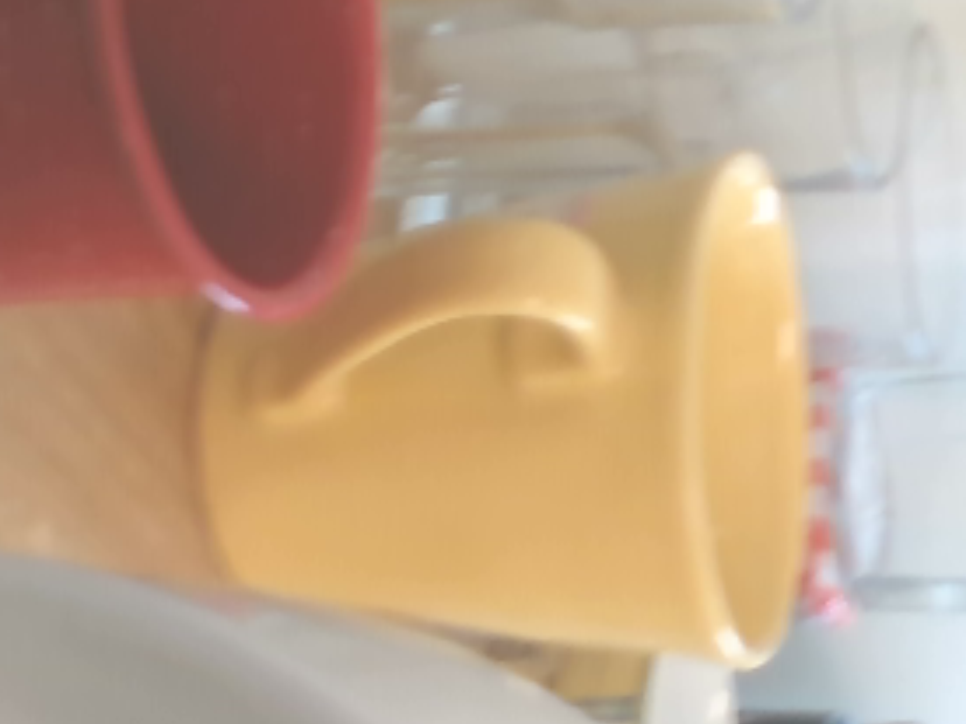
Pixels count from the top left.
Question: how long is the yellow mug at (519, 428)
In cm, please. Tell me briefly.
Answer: Somewhere around 13.9 centimeters.

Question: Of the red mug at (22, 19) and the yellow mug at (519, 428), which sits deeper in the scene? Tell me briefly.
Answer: The yellow mug is further.

